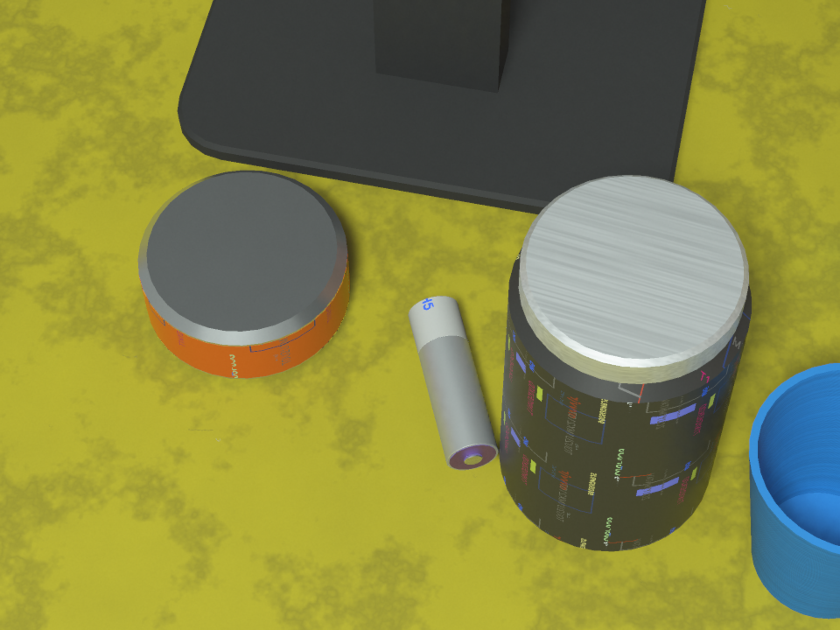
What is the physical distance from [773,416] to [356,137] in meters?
0.240

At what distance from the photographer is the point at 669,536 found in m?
0.771

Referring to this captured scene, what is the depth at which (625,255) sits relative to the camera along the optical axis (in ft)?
2.191

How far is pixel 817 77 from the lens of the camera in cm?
88.9

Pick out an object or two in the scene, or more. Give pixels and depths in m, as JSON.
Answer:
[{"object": "battery", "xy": [452, 383], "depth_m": 0.784}, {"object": "jar", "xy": [620, 360], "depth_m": 0.647}]

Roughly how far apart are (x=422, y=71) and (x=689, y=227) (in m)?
0.230

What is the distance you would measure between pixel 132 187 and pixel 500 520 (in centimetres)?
22.3

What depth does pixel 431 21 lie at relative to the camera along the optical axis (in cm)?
84.1

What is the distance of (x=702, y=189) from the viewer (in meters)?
0.857

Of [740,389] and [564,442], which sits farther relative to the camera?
[740,389]

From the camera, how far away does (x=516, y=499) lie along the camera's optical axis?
0.768 meters

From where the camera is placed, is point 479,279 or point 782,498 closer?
point 782,498

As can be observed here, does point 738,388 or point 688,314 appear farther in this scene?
point 738,388

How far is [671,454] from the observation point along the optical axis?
27.56 inches

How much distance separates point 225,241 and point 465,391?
0.380ft

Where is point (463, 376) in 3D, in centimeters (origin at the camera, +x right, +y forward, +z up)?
(1.7, 78.6, -2.4)

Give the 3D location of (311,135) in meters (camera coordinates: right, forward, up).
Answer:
(-0.047, 0.861, 0.078)

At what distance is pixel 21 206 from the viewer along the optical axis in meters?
0.855
